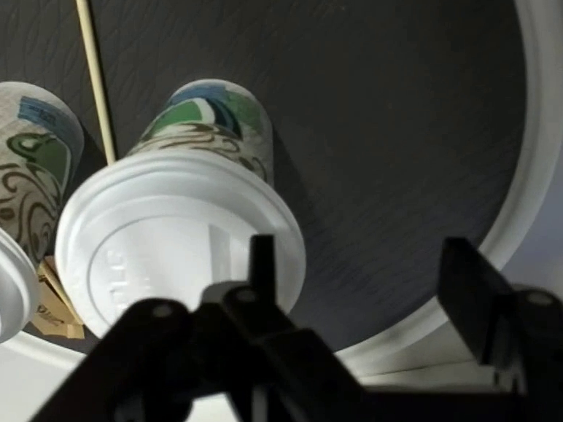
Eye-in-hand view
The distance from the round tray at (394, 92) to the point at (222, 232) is 14.1 centimeters.
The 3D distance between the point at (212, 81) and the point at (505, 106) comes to 14.8 centimeters.
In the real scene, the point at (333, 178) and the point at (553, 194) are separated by 13.2 centimeters, point to point.
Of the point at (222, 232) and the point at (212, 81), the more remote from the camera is the point at (212, 81).
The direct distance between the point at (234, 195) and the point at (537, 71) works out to 16.7 centimeters.
